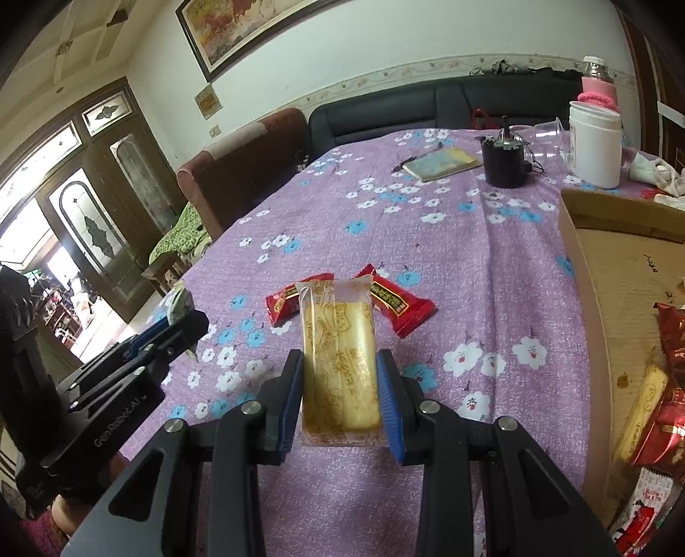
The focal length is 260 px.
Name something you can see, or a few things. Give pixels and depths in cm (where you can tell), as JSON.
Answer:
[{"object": "yellow cake bar", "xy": [338, 343], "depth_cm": 12.2}, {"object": "notebook", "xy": [441, 163], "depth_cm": 35.4}, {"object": "black pot", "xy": [505, 161], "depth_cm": 24.3}, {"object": "open cardboard box", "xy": [608, 266]}, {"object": "white jar", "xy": [595, 146]}, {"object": "pink-sleeved bottle", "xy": [597, 86]}]

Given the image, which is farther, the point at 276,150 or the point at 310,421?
the point at 276,150

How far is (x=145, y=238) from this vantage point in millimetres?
2413

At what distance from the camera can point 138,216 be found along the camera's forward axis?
2.294 m

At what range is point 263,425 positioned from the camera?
72 mm

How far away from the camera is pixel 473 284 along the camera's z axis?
0.183 m

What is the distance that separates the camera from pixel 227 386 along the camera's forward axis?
0.654 ft

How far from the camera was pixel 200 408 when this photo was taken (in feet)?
0.622

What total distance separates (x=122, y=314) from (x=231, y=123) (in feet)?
7.653

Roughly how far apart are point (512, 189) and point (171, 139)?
11.257 feet

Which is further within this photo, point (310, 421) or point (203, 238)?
point (203, 238)

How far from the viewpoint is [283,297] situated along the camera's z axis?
234 mm

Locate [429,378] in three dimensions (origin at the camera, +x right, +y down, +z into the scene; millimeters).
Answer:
(55, 56, 150)

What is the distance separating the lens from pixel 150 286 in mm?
2443

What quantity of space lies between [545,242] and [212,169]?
1385 mm

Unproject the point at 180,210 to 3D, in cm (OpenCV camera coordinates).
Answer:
(-203.5, -98.6, 281.4)

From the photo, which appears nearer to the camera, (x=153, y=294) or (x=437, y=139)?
(x=437, y=139)

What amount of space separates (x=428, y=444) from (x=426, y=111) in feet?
4.755
